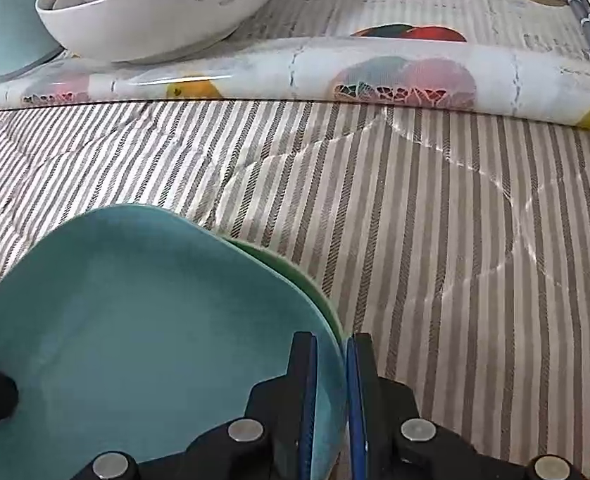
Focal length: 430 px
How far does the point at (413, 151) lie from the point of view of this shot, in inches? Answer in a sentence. Relative to the camera, the point at (413, 151) sits at a depth of 8.4 in.
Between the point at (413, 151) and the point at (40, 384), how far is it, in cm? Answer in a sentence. Measured in 3D, the distance from the point at (40, 384) to the point at (413, 151) is 20.7 cm.
